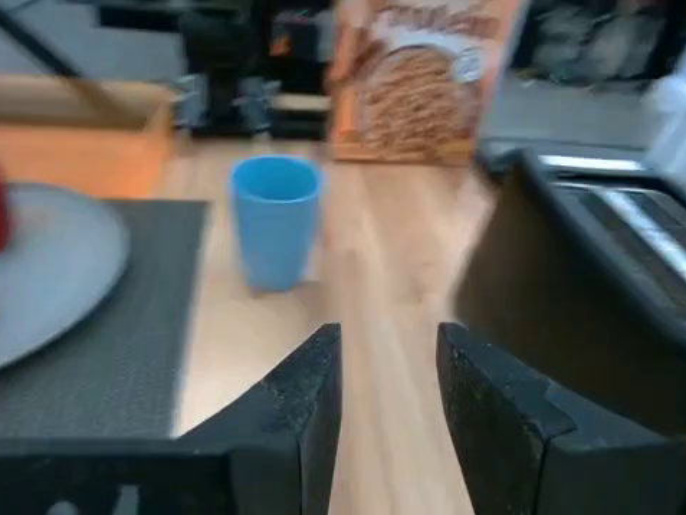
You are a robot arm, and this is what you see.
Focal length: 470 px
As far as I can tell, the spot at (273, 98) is 70.6 cm from the camera.
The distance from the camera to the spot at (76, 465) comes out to 3.4 cm.
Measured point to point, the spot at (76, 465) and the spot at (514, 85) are 420.1 cm apart.
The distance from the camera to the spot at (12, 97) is 59.5 cm.
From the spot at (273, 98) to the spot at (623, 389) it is 62.0 cm.
